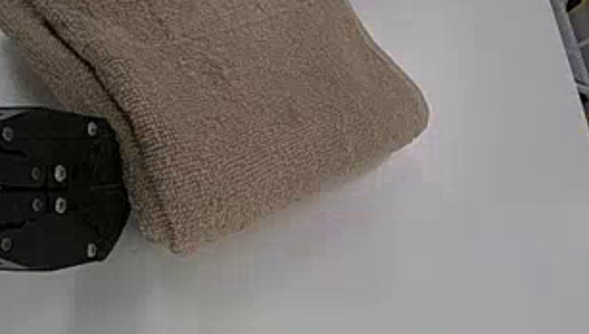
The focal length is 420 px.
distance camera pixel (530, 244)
~30.5 cm.

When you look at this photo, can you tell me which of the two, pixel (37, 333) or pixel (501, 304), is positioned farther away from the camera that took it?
Pixel (501, 304).

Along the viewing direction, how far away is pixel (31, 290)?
~16.8 cm.

